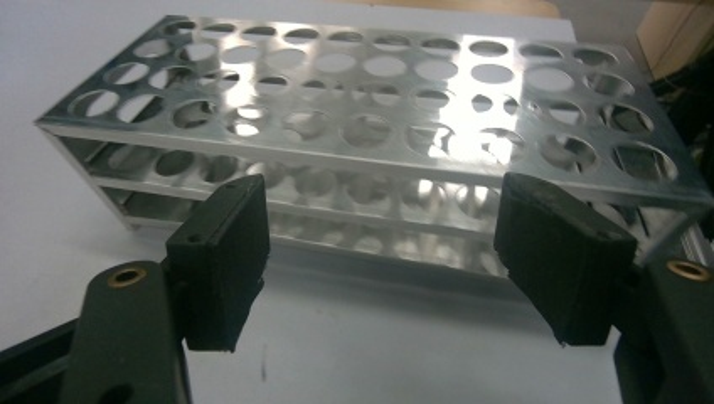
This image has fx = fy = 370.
Along the camera's viewing axis, the surface at x=211, y=298 is 0.07 m out.
Of the surface at x=366, y=317 and the metal rack located at x=378, y=110, the shallower in depth is the metal rack located at x=378, y=110.
The surface at x=642, y=44 and the metal rack located at x=378, y=110 are 2.07 m apart.
The depth at the surface at x=292, y=332 is 0.16 m.
The surface at x=90, y=231 sits 0.20 m from the camera.
The camera is separated from the surface at x=41, y=214 by 0.21 m.
Along the camera's viewing axis, the surface at x=143, y=233 is 0.20 m out.
